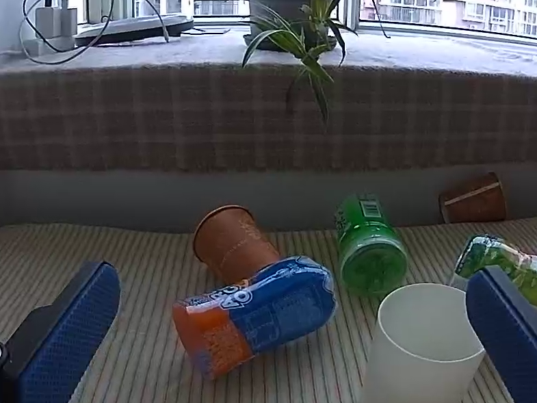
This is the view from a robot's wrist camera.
The estimated depth of the white cup seen at [437, 370] from the camera is 202 millimetres.
A grasp on the green cup seen at [373, 265] requires a jaw opening of about 60 millimetres.
The distance from the white cup seen at [437, 370] to the green cup seen at [373, 265] is 173 millimetres.
